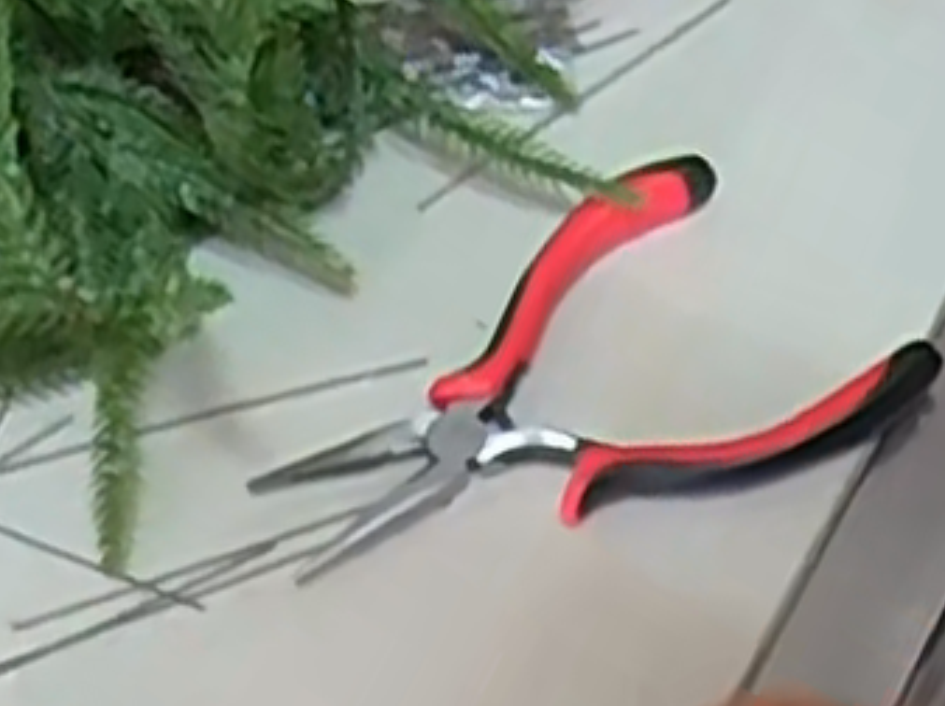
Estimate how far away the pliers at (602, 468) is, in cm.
37.8
